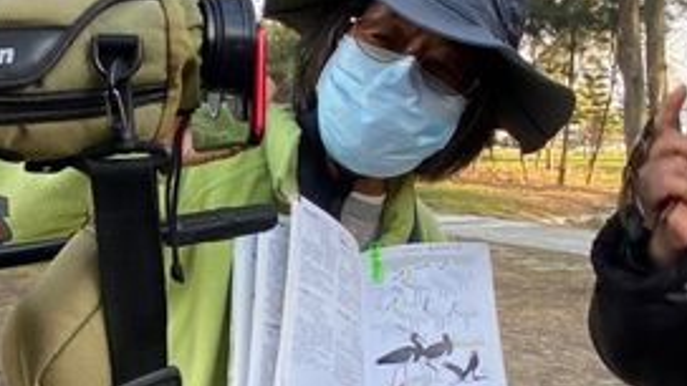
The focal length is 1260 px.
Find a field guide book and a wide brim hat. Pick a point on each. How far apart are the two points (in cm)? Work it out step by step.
Field guide book: at (367, 339), depth ~ 119.4 cm
Wide brim hat: at (438, 6), depth ~ 125.3 cm
Offset across the image ~ 33.4 cm
Depth offset = 125.3 - 119.4 = 5.9 cm
Distance = sqrt(offset across the image**2 + depth offset**2) = sqrt(33.4**2 + 5.9**2) = 33.9 cm
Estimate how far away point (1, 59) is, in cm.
68.6
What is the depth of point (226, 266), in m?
1.17
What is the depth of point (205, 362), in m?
1.13
